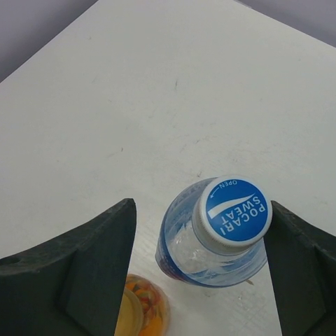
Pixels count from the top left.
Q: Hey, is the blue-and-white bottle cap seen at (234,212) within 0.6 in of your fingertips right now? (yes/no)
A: No
